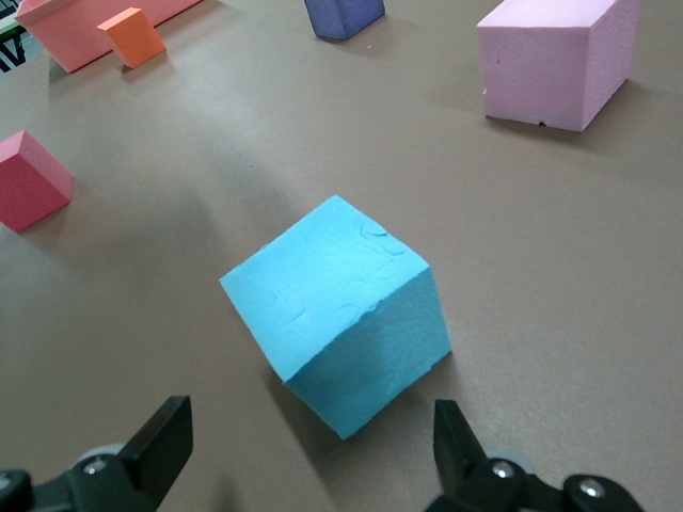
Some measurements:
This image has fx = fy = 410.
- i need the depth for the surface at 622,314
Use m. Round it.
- Approximately 0.17 metres.
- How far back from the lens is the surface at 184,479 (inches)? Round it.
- That's 7 inches.
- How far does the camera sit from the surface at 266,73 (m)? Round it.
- 0.46 metres from the camera.
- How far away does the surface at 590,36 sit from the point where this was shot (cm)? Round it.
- It's 20 centimetres away.
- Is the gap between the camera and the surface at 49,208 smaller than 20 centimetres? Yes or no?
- no
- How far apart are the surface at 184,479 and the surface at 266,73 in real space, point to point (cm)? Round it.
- approx 41 centimetres
